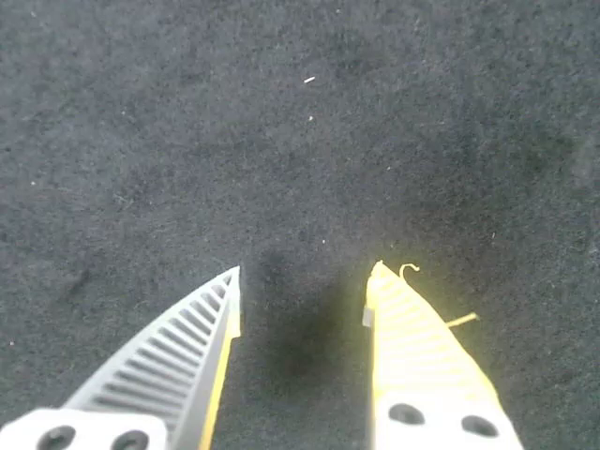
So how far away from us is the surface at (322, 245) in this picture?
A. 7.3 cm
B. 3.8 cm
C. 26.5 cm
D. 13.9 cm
D.

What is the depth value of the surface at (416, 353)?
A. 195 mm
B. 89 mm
B.

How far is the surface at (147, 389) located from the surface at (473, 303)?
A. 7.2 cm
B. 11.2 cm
B.

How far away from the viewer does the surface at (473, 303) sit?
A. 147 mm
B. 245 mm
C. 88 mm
A.

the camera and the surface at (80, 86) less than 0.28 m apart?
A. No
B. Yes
B.

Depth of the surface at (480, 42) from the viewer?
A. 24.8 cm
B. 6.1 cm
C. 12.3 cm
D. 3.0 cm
C.

